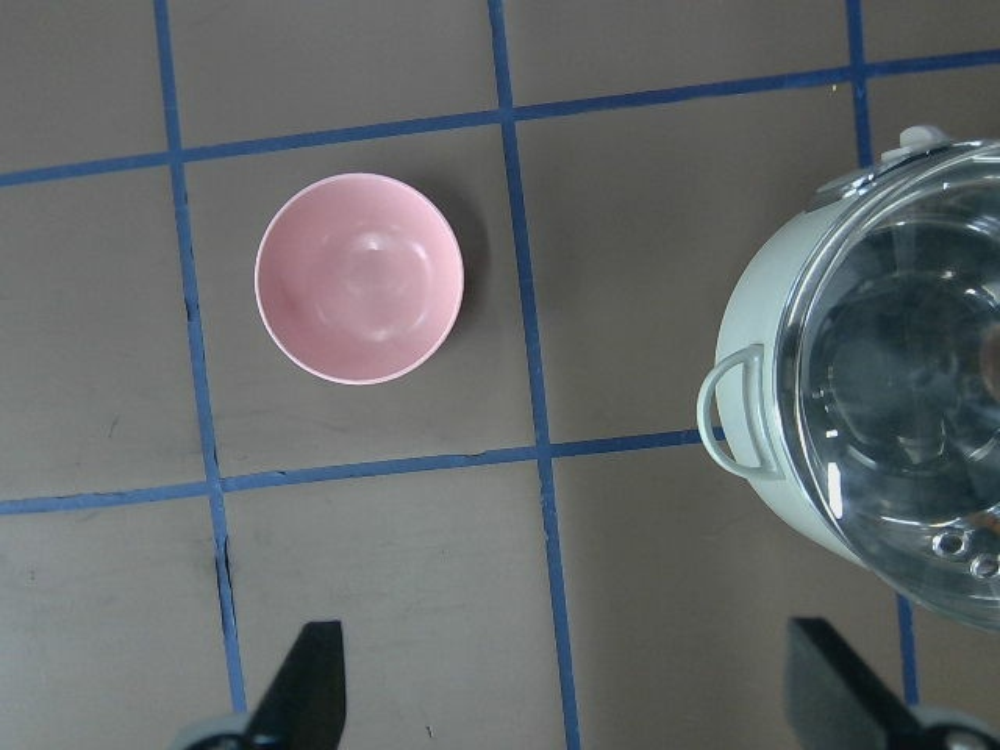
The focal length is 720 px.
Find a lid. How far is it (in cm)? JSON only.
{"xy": [886, 378], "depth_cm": 45.0}
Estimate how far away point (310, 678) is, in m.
0.123
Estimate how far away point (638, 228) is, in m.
0.503
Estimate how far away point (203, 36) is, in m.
0.513
